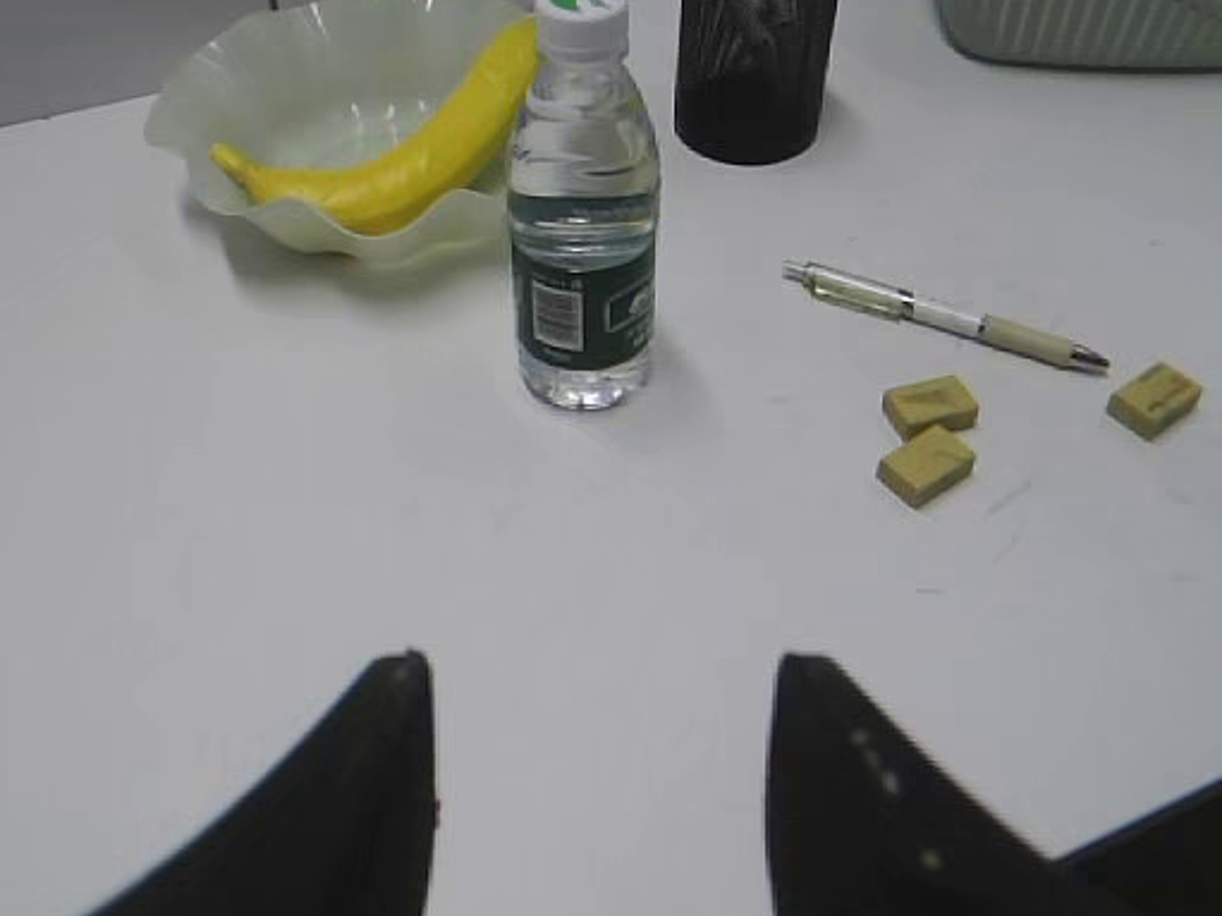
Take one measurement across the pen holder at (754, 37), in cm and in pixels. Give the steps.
Actual span ≈ 7.5 cm
Edges: (680, 34), (831, 41)
Span in the image = √((831 − 680)² + (41 − 34)²) = 151 px
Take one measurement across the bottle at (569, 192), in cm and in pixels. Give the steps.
Actual span ≈ 5.4 cm
Edges: (510, 192), (658, 192)
Span in the image = 658 − 510 = 148 px
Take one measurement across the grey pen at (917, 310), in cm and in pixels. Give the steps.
Actual span ≈ 14.5 cm
Edges: (785, 271), (1108, 367)
Span in the image = √((1108 − 785)² + (367 − 271)²) = 337 px
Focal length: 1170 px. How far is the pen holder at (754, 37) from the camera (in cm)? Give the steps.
Depth = focal length × actual span ÷ span in the image = 1170 × 7.5 ÷ 151 = 58.1 cm
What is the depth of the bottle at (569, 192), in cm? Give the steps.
Depth = focal length × actual span ÷ span in the image = 1170 × 5.4 ÷ 148 = 42.7 cm
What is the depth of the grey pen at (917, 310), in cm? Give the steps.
Depth = focal length × actual span ÷ span in the image = 1170 × 14.5 ÷ 337 = 50.3 cm
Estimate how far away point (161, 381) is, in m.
0.511
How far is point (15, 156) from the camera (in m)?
0.632
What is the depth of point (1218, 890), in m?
1.069
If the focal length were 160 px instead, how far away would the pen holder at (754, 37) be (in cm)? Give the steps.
Depth = focal length × actual span ÷ span in the image = 160 × 7.5 ÷ 151 = 7.9 cm
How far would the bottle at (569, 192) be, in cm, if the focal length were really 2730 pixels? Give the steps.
Depth = focal length × actual span ÷ span in the image = 2730 × 5.4 ÷ 148 = 99.6 cm
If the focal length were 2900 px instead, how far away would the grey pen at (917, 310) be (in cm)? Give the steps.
Depth = focal length × actual span ÷ span in the image = 2900 × 14.5 ÷ 337 = 124.8 cm
